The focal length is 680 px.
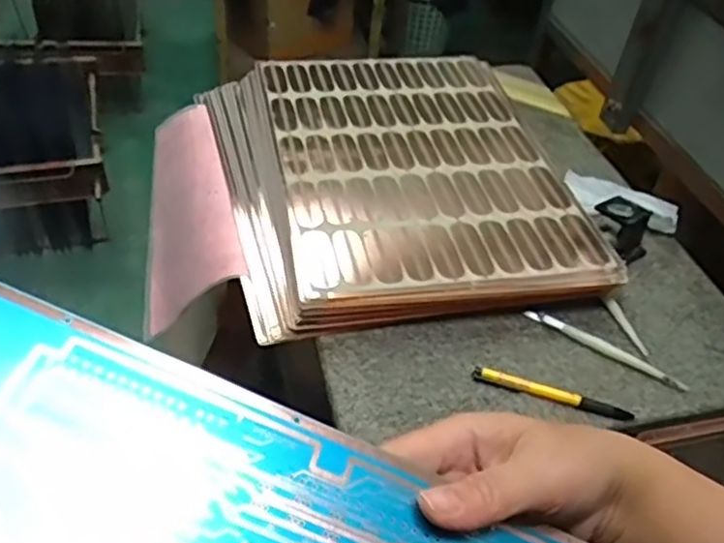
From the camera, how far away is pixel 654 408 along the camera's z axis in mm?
569

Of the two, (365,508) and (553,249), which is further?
(553,249)

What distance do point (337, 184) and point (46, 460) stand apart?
48.8 cm

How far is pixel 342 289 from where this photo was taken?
58.0 centimetres

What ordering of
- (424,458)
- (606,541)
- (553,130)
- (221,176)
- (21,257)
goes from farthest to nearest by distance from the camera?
(21,257) > (553,130) > (221,176) > (606,541) > (424,458)

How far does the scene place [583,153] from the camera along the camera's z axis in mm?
855

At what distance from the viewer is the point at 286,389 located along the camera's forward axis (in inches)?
37.76

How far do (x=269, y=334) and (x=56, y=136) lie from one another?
2.757 feet

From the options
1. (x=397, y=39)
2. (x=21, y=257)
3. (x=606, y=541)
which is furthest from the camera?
(x=397, y=39)

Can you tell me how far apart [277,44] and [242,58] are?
92mm

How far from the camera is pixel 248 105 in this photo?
0.83 m

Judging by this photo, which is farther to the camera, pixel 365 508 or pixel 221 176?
pixel 221 176

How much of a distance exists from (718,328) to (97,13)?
148.3 centimetres

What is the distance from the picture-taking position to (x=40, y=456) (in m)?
0.24

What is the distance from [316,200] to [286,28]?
42.45 inches

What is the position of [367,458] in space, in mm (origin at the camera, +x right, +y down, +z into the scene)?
(2, 77, 279)

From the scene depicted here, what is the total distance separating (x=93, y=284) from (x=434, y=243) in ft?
3.11

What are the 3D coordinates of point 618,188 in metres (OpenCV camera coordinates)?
(0.297, -0.097, 0.786)

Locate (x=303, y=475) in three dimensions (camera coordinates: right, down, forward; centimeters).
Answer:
(-2.3, 8.0, 26.5)

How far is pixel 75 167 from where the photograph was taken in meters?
1.22

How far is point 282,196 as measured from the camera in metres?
0.70

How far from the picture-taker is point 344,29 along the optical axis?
1677 millimetres

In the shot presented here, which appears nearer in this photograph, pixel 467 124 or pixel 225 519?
pixel 225 519
